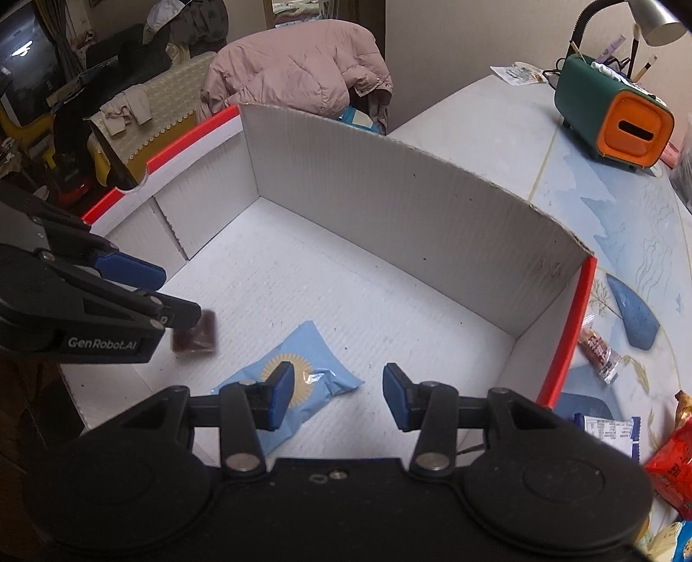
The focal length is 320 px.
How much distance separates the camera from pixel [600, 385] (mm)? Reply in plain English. The picture puts pixel [600, 385] at a depth of 191 millimeters.
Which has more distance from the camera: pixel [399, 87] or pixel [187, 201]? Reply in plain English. Between pixel [187, 201] and pixel [399, 87], the greater distance from the camera belongs to pixel [399, 87].
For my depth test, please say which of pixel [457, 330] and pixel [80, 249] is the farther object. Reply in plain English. In this photo, of pixel [457, 330] and pixel [80, 249], the more distant one is pixel [457, 330].
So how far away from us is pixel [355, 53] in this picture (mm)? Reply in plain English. From where the picture was taken, pixel [355, 53] is about 722 millimeters away.
